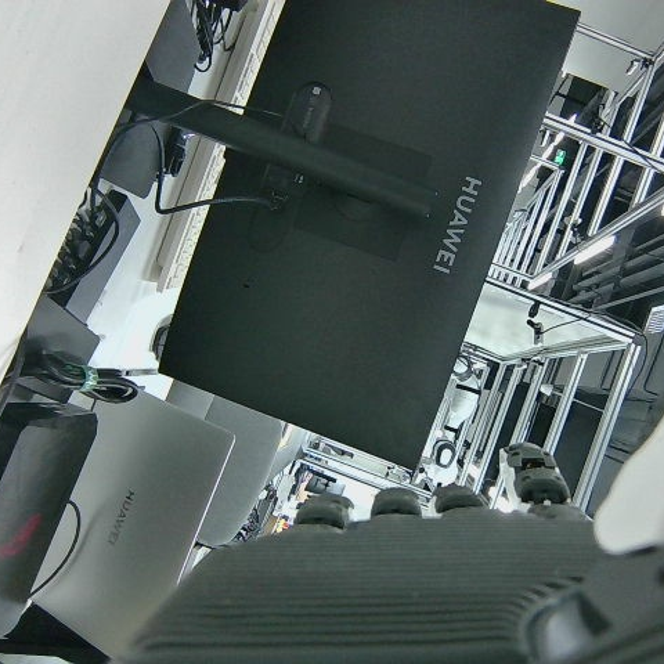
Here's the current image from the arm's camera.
Question: To slide the monitor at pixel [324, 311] toward the grey laptop, which way do I push it, right or left, from the camera's view?
Answer: Left.

Question: If the arm must approach the grey laptop from the side without crossing over the monitor in the image, should it come from the left or right?
Answer: Left.

